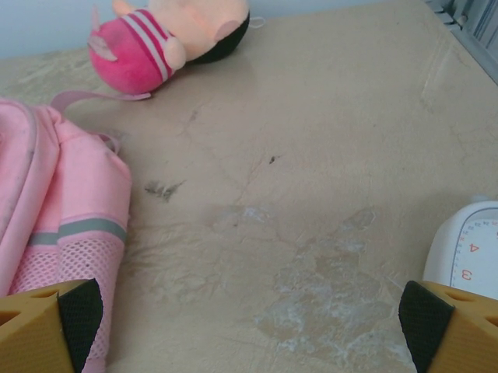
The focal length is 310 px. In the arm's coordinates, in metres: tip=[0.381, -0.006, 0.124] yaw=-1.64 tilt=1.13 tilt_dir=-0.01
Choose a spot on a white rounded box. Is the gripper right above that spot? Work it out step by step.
White rounded box: at (471, 249)
Spot straight below the gripper: (275, 359)
Gap right in the image ≈ 0.119 m
Gap up in the image ≈ 0.051 m
Image right, in the arm's axes = (cos(yaw), sin(yaw)) = (cos(-1.64), sin(-1.64)) = (-0.069, -0.998)
Image up, in the arm's axes = (-sin(yaw), cos(yaw)) = (0.998, -0.069)
Move = gap right × image right + gap up × image up = 0.119 × (-0.069, -0.998) + 0.051 × (0.998, -0.069) = (0.043, -0.122) m
Goal = tip + move = (0.381, -0.006) + (0.043, -0.122) = (0.424, -0.128) m
Length of the move = √(0.043² + (-0.122)²) = 0.129 m
Lined up (within 0.02 m)? 0.129 ≥ 0.02, so no
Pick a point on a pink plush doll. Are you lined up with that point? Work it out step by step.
Pink plush doll: at (167, 35)
Spot straight below the gripper: (275, 359)
Gap right in the image ≈ -0.080 m
Gap up in the image ≈ 0.249 m
Image right, in the arm's axes = (cos(yaw), sin(yaw)) = (cos(-1.64), sin(-1.64)) = (-0.069, -0.998)
Image up, in the arm's axes = (-sin(yaw), cos(yaw)) = (0.998, -0.069)
Move = gap right × image right + gap up × image up = -0.080 × (-0.069, -0.998) + 0.249 × (0.998, -0.069) = (0.254, 0.063) m
Goal = tip + move = (0.381, -0.006) + (0.254, 0.063) = (0.635, 0.057) m
Length of the move = √(0.254² + 0.063²) = 0.262 m
Lined up (within 0.02 m)? 0.262 ≥ 0.02, so no
